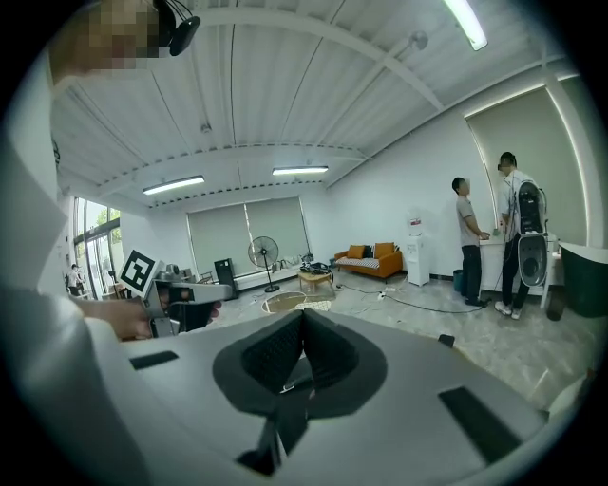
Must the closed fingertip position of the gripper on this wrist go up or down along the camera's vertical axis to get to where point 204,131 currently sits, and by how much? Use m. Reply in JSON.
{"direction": "up", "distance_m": 1.431}

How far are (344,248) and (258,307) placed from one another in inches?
115.71

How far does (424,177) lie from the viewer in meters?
1.902

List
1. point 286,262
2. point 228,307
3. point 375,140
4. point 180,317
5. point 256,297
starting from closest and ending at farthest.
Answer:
point 180,317, point 375,140, point 228,307, point 256,297, point 286,262

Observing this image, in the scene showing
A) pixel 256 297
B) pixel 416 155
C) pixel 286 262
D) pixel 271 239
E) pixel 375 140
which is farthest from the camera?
pixel 286 262

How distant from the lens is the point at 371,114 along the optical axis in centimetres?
163.3

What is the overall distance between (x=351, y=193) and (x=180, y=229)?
474.7 centimetres

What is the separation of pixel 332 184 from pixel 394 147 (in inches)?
90.46

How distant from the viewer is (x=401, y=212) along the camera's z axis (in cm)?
247.1

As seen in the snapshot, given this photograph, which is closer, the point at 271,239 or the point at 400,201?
the point at 400,201

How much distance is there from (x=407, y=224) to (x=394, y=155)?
1401mm

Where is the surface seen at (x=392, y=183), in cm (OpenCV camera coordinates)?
(176.2, -113.6, 251.2)

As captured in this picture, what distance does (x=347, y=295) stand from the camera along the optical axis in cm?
241.5

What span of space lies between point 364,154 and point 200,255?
4809 millimetres

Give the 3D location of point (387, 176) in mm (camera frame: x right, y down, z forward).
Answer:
(1698, -1329, 2592)

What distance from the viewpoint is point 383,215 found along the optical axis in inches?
113.43

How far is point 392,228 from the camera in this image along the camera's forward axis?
271.4 cm

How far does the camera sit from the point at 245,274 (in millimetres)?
3776

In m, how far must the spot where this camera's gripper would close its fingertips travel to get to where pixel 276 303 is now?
1.975

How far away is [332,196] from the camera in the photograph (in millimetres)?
4435

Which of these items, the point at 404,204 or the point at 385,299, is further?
the point at 404,204

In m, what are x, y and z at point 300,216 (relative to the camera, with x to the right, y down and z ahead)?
(-0.135, -0.724, 4.412)

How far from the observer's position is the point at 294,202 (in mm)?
4379

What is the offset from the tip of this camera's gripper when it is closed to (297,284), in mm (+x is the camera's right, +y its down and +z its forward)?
(-175, 1063, 3416)

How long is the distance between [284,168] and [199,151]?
1437 millimetres

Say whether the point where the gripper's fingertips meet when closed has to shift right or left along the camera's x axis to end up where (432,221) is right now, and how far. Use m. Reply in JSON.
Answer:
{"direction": "right", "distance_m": 2.145}

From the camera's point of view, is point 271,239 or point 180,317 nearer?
point 180,317
